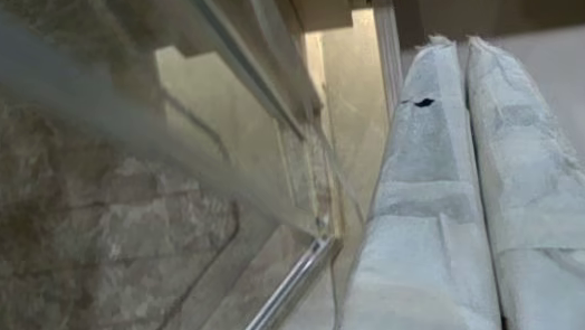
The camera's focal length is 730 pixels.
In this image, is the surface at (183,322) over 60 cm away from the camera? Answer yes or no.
yes
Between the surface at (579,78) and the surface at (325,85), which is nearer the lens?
the surface at (579,78)
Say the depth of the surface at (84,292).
92.2 cm
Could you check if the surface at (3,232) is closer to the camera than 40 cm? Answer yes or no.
no
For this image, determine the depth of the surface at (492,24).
70.2 cm
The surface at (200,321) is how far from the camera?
89.9 cm
